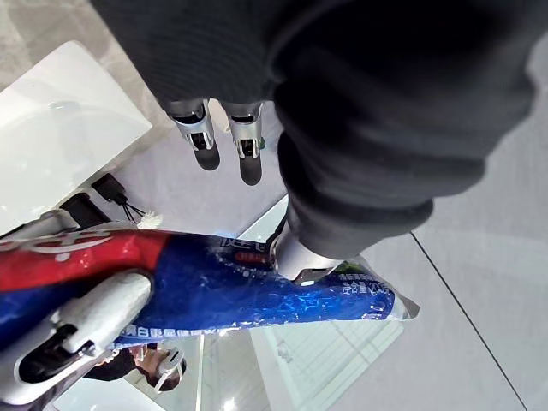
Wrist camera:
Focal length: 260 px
which one is more distant the spot at [340, 167] or the spot at [486, 276]
A. the spot at [340, 167]
B. the spot at [486, 276]
B
Report the depth value at the spot at [122, 330].
A. 4 inches
B. 8 inches
A
Between the spot at [287, 275] and the spot at [451, 391], what's closest to the camera?
A. the spot at [287, 275]
B. the spot at [451, 391]
A
From this vantage point, how far off is the spot at [357, 313]?
A. 24 inches
B. 11 inches
C. 53 inches
D. 5 inches
D
How far off is the spot at [26, 266] from whoever took this picture?
A. 5 inches
B. 4 inches
B
need distance the spot at [486, 276] to the spot at [122, 330]
A. 60 inches
B. 37 inches
B
